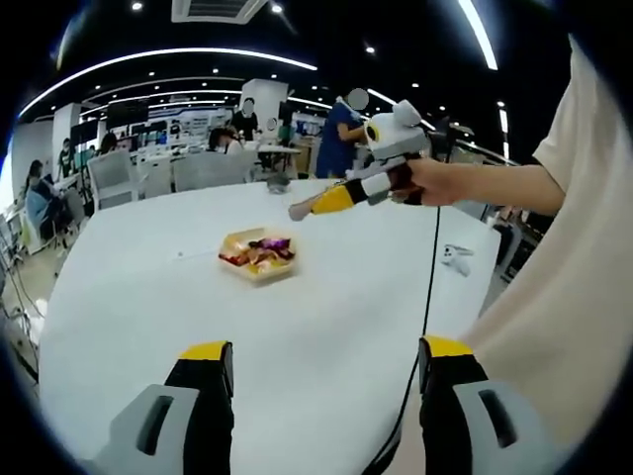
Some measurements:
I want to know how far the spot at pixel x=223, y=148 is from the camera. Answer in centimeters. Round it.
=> 197 cm.
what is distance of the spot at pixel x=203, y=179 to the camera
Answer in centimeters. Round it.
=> 101 cm.
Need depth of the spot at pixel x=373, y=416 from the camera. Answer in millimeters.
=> 224 mm.
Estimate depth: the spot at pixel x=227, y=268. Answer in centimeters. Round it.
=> 46 cm.
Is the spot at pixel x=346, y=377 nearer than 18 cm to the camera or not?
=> No.
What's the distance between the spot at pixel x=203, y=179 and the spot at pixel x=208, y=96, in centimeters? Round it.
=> 524 cm.
